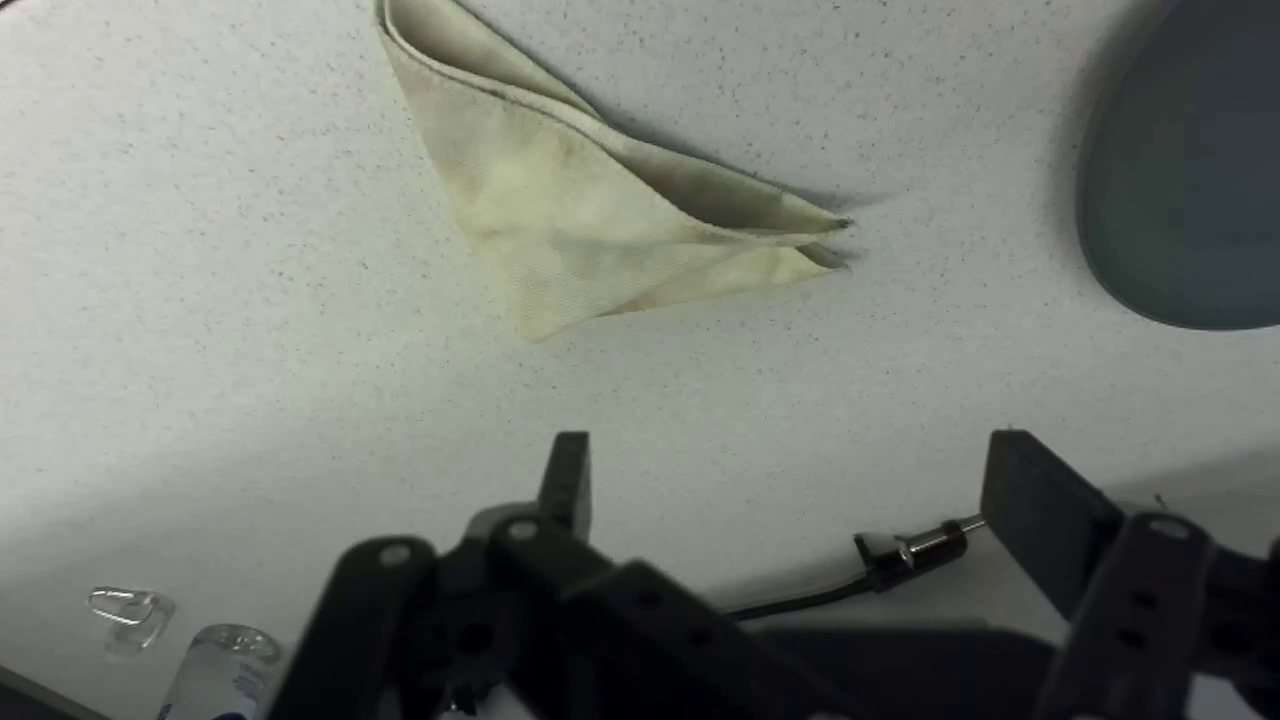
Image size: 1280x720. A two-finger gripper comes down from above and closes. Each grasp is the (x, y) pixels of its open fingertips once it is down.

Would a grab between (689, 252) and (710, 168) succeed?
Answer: Yes

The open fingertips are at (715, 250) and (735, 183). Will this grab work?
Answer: Yes

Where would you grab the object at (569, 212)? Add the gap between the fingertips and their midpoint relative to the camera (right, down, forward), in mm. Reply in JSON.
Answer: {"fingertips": [[675, 259], [720, 172]], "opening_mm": 54, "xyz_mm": [27, -75, 379]}

